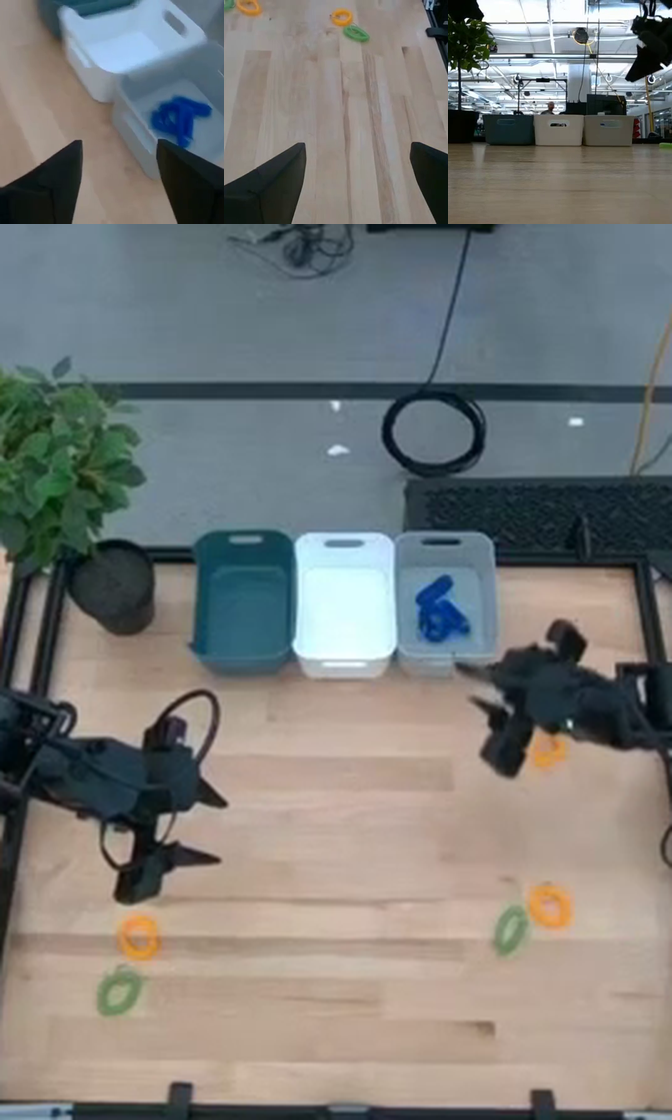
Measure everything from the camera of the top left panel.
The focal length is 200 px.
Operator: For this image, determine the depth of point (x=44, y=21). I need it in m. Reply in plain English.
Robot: From the lens, point (x=44, y=21) is about 0.364 metres away.
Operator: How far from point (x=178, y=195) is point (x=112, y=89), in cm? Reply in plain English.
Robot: distance from point (x=112, y=89) to point (x=178, y=195) is roughly 20.3 centimetres
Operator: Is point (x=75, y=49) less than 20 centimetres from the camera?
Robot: No
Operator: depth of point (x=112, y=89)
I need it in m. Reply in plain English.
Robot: Measured from the camera, point (x=112, y=89) is 0.275 metres away.
